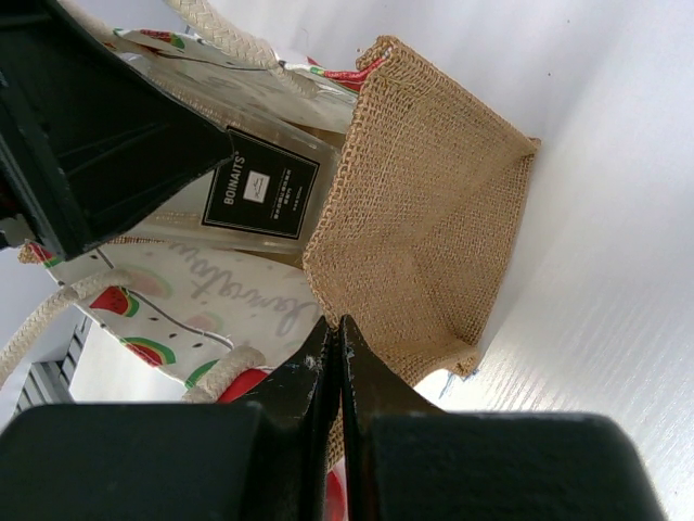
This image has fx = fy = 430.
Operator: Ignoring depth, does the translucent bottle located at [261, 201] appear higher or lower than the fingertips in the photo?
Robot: Higher.
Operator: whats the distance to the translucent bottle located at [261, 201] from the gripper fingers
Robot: 119mm.
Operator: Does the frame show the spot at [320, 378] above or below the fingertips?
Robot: Below.
